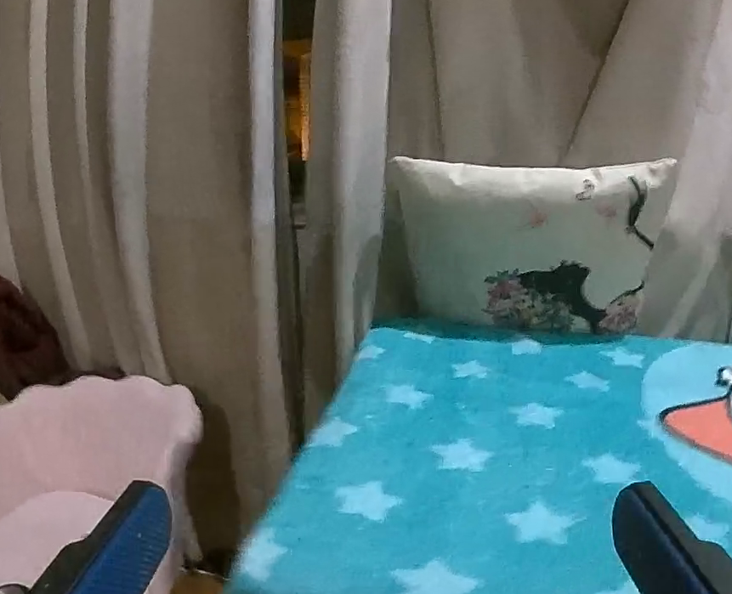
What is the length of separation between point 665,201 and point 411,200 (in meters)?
0.35

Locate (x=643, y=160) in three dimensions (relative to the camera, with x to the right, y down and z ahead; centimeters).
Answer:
(39.9, -20.6, 66.7)

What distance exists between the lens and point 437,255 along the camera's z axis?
0.71m

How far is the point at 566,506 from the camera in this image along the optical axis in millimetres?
412

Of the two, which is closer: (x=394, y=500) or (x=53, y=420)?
(x=394, y=500)

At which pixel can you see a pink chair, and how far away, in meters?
(76,502), 0.825 meters

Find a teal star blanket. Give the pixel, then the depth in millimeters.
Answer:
(485, 511), 417 millimeters

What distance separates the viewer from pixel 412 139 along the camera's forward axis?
0.73 meters

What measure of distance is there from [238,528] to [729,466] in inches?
41.53

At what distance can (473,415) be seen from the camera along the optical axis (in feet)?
1.82

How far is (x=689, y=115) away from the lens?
63.1 cm

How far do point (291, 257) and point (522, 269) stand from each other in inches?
13.91

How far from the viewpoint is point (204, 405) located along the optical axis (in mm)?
1022

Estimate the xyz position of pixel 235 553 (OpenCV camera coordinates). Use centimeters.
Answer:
(-33.4, 63.6, 116.7)

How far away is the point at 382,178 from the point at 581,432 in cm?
42.2

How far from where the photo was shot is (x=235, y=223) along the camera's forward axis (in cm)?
85.5

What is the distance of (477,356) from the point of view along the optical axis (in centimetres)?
68.5

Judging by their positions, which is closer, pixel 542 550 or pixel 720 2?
pixel 542 550

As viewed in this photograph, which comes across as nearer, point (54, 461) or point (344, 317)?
point (344, 317)
